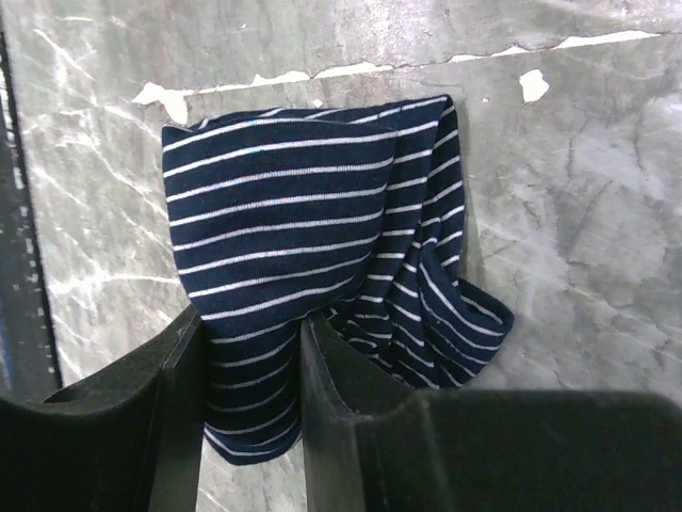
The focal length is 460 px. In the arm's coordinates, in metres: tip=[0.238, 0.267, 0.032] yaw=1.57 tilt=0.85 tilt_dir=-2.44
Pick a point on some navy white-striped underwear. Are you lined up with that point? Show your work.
Navy white-striped underwear: at (315, 194)
Going straight down, the gripper lands at: (298, 291)
Gap right in the image ≈ 0.028 m
Gap up in the image ≈ 0.041 m
Image right, in the arm's axes = (cos(yaw), sin(yaw)) = (cos(1.57), sin(1.57)) = (0.001, 1.000)
Image up, in the arm's axes = (-sin(yaw), cos(yaw)) = (-1.000, 0.001)
Move = gap right × image right + gap up × image up = 0.028 × (0.001, 1.000) + 0.041 × (-1.000, 0.001) = (-0.041, 0.028) m
Target = tip + move = (0.238, 0.267) + (-0.041, 0.028) = (0.197, 0.295) m
Length of the move = √((-0.041)² + 0.028²) = 0.050 m
Lined up (within 0.02 m)? 0.050 ≥ 0.02, so no
